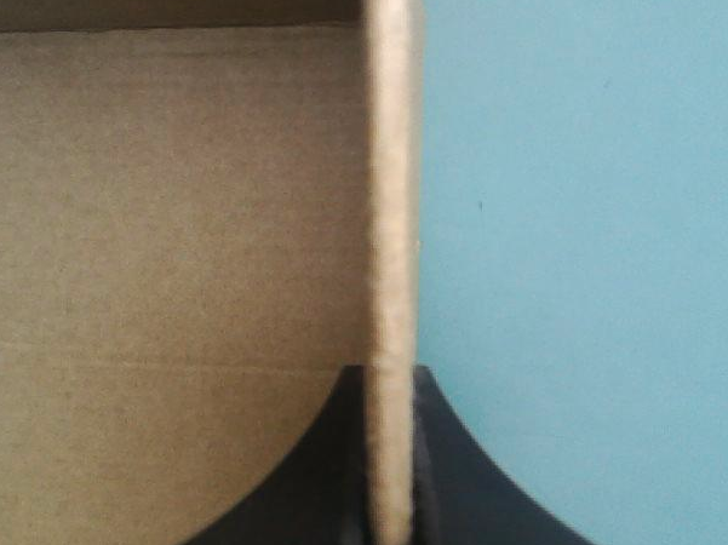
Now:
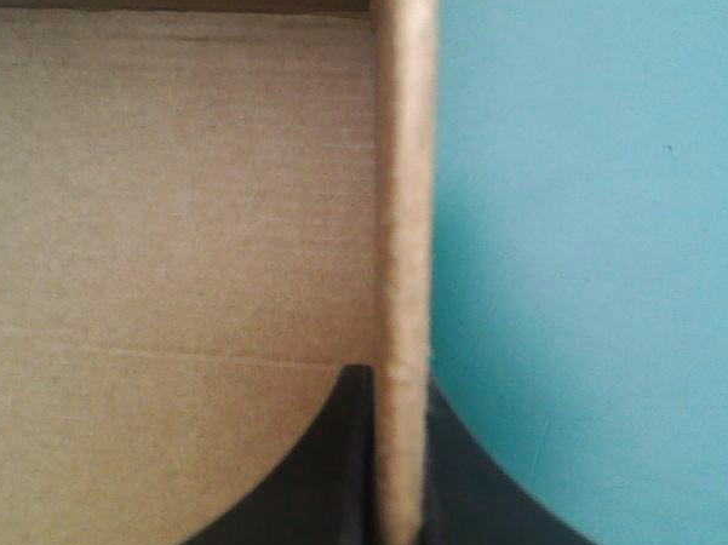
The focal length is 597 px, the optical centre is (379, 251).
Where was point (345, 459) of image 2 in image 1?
on the gripper
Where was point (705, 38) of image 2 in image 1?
[521, 115]
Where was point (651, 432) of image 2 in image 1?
hidden
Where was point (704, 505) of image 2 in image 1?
hidden
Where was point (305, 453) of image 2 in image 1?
on the gripper
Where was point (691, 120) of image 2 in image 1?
[503, 184]
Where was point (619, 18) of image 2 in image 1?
[454, 89]
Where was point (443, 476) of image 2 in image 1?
on the gripper
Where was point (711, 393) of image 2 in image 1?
[497, 417]
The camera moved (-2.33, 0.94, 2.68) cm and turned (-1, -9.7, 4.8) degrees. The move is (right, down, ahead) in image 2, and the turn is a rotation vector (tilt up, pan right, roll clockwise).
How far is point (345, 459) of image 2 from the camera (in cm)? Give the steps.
Match in image 1: it moves with the camera, so can't triangulate
Depth by eye ≈ 8.3 cm
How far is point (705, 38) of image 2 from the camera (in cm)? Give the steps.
Match in image 1: (521, 115)
Lens distortion: small
Without the rotation = (521, 115) rotated by (1, 9.7, -4.8) degrees = (621, 80)
Parallax in x = 621 - 705 = -84 px
Pixels from centre = 621 - 379 = 242 px
Depth = (focal length × move right - pixels from centre × move ahead) / parallax = (597 × (-2.33) - 242 × 2.68) / (-84) = (-1391.01 - 648.56) / (-84) = -2039.57 / (-84) = 24.3 cm
